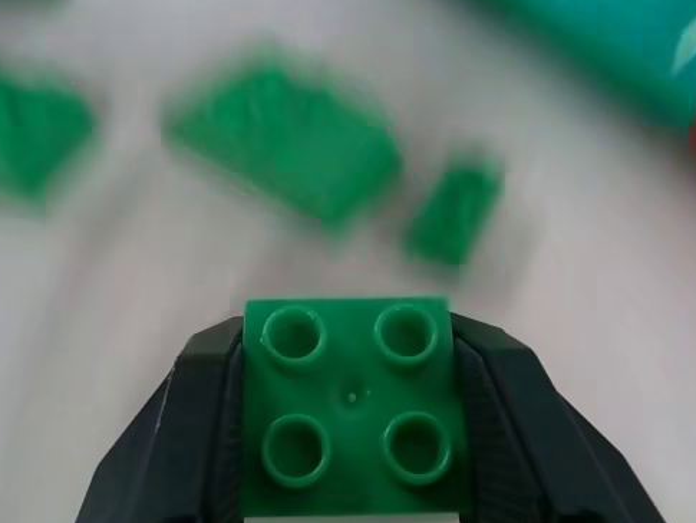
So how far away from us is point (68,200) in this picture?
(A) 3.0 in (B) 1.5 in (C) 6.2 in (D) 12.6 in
C
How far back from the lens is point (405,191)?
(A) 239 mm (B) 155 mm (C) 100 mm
B
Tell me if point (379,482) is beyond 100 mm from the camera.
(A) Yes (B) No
B
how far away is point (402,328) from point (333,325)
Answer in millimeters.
11 mm
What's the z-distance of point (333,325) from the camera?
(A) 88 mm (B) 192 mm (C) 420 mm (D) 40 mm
A
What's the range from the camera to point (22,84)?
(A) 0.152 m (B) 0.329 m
A
